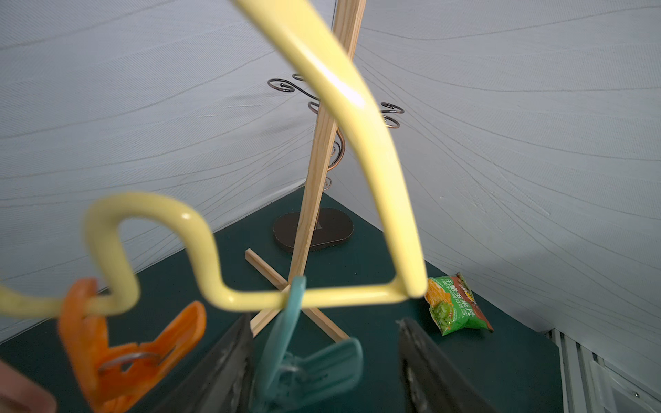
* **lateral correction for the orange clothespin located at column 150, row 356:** Left 81 mm.
